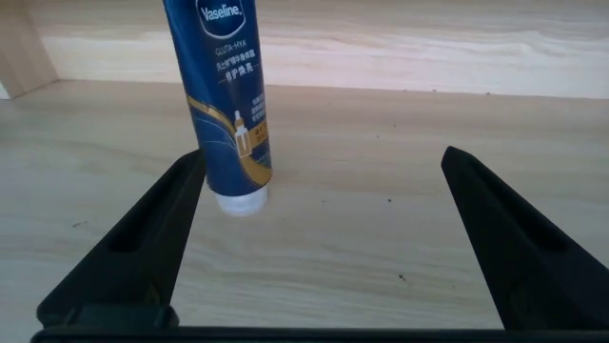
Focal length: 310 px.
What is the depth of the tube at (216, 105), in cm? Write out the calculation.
Actual span: about 5.9 cm
Edge pixels: (190, 109), (264, 100)
Span in the image = sqrt((264 - 190)^2 + (109 - 100)^2) = 75 px
Depth = focal length * actual span / span in the image = 310 * 5.9 / 75 = 24.4 cm
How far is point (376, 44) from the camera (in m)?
0.523
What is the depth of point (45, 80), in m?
0.579
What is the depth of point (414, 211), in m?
0.302
